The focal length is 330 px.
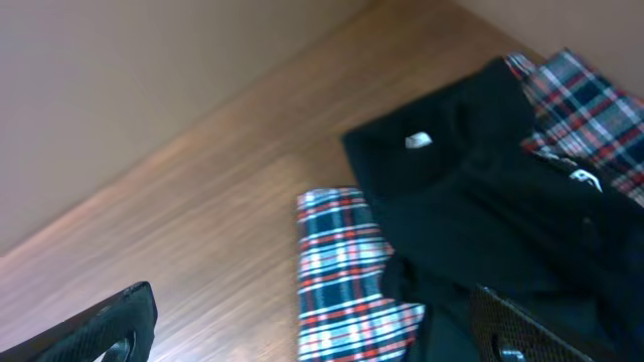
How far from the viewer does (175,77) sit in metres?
0.392

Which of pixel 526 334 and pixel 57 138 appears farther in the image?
pixel 57 138

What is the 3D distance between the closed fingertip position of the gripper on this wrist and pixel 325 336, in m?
0.229

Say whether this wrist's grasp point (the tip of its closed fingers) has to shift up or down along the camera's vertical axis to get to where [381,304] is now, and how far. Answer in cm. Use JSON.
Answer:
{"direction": "down", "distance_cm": 7.8}

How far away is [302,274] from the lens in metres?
0.330

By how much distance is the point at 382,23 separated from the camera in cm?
48.1

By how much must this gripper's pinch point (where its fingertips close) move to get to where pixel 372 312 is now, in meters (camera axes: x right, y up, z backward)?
(0.049, -0.085, -0.199)

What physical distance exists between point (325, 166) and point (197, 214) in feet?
0.560

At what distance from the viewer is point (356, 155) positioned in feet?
1.014

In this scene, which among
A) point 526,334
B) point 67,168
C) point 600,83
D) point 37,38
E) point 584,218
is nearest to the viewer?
point 526,334

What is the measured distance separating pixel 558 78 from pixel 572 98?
28mm

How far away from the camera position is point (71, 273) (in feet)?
1.332

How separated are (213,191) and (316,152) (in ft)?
0.460

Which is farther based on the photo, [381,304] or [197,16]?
[197,16]

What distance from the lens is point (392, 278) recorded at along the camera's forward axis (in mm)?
300

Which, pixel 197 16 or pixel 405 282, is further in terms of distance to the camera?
pixel 197 16

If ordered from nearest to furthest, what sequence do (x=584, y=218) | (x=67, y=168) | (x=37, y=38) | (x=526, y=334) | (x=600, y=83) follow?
(x=526, y=334) → (x=584, y=218) → (x=37, y=38) → (x=600, y=83) → (x=67, y=168)

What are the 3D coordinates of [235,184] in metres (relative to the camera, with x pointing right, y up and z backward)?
(-0.105, -0.005, -0.415)

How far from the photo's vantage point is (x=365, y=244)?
1.077ft

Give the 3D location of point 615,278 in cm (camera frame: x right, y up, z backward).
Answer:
(22.3, -7.4, -24.3)

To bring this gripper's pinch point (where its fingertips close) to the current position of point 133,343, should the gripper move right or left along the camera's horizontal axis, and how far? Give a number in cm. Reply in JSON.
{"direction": "left", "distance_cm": 4.7}

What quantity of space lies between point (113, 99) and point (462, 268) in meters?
0.400

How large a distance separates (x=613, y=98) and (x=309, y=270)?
1.172ft

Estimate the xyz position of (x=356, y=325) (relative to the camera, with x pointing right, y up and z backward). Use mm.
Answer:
(34, -131, -293)

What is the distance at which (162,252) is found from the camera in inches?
15.54

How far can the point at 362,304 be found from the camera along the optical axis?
0.299 m

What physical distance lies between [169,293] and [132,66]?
255 millimetres
